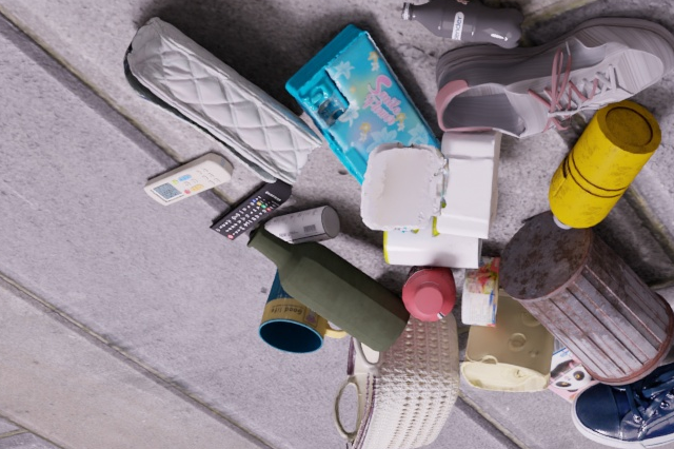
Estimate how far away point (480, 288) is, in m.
1.163
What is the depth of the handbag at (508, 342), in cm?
123.8
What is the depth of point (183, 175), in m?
1.131
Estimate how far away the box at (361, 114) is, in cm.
98.1
